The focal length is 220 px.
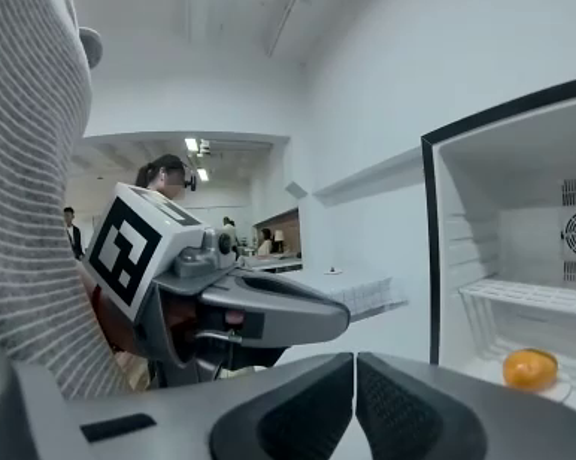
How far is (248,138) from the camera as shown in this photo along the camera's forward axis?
2310mm

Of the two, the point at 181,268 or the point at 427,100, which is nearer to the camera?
the point at 181,268

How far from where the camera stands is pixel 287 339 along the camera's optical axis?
0.466 feet

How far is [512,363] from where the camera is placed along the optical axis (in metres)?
0.20

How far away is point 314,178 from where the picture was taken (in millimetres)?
2261

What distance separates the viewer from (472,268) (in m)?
0.30

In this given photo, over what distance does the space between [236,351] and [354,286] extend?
1.11m

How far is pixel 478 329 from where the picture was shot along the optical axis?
30.2cm

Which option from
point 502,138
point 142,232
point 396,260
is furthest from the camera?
point 396,260

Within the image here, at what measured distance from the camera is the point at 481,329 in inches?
11.99

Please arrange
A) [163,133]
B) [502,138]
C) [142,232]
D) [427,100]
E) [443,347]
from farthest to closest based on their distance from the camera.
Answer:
[163,133] → [427,100] → [443,347] → [502,138] → [142,232]

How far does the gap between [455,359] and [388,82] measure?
152.0 centimetres

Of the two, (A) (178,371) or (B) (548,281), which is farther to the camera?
(B) (548,281)

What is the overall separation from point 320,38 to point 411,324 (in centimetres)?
283.8

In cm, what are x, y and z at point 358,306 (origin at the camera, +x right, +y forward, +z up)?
(37.3, 114.2, -42.1)

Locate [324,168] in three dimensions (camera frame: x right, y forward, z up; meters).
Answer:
(0.314, 2.004, 0.563)

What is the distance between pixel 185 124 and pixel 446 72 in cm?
207.3

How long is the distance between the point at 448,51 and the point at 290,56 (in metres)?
2.15

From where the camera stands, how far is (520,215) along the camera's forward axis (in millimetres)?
289

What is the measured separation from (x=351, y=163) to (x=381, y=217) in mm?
492

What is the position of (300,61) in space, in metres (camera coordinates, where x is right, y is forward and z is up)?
(0.051, 2.481, 2.047)

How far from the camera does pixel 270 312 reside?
0.457ft

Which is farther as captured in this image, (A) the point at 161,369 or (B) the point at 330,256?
(B) the point at 330,256
